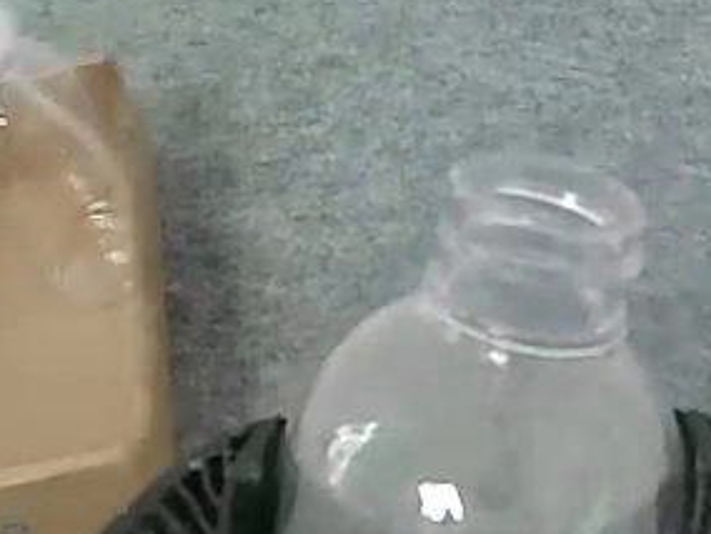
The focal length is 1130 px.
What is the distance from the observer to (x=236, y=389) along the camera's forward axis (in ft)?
1.216

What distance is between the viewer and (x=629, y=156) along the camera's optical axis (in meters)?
0.401

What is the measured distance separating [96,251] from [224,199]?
0.047 metres

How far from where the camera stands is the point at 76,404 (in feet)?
1.224

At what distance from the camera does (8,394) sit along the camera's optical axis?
37.9 cm

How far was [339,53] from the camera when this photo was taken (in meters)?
0.450

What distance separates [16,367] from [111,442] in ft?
0.150

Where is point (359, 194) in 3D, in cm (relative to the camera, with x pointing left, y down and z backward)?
(-0.1, -2.6, -40.8)

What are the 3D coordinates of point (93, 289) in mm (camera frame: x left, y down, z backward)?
(87, 7, -397)

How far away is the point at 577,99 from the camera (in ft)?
1.376

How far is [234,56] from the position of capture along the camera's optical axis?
0.457m

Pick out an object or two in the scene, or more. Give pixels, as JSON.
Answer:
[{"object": "clear uncapped bottle", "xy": [479, 455]}]

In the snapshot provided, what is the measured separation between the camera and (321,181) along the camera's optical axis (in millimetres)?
414

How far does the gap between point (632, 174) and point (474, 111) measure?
0.215 ft
